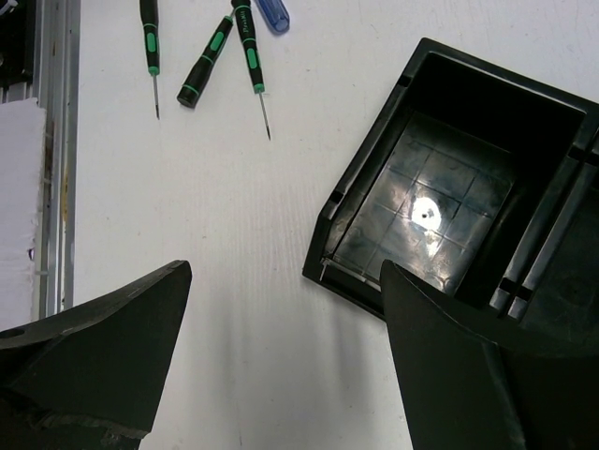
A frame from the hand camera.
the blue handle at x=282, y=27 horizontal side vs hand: left
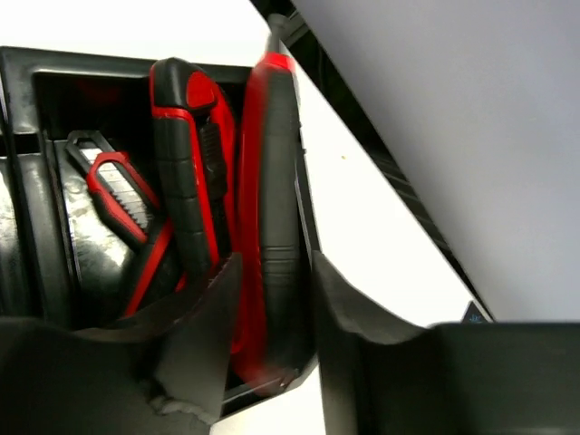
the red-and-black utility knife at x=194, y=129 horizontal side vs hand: left
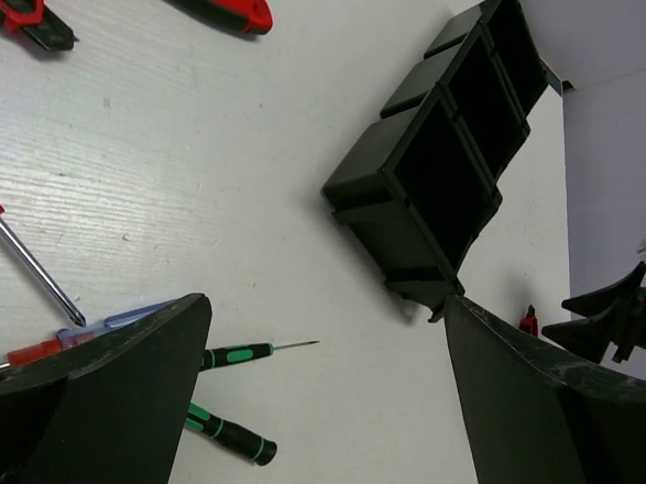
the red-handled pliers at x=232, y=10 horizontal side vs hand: left
